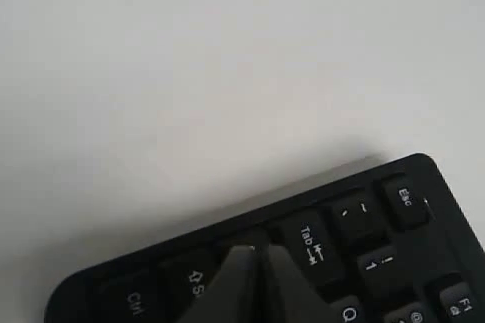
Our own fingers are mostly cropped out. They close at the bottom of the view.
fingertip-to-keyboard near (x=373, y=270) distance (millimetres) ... 53
